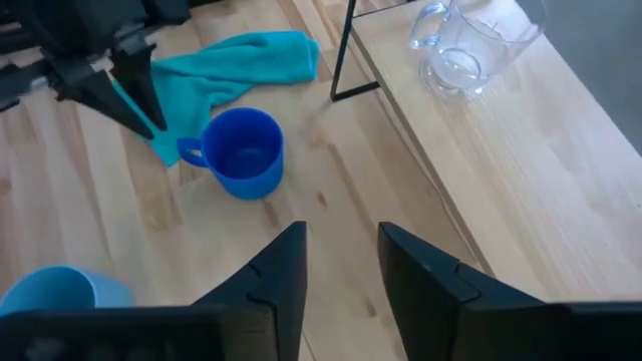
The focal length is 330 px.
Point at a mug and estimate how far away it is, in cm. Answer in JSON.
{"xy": [485, 36], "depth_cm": 24.4}
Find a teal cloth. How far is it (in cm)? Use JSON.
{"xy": [204, 78], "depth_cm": 45.2}
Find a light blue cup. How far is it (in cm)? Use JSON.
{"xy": [61, 287], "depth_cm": 30.7}
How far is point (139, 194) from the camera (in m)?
0.408
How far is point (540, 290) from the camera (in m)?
0.260
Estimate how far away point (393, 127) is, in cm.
46.9
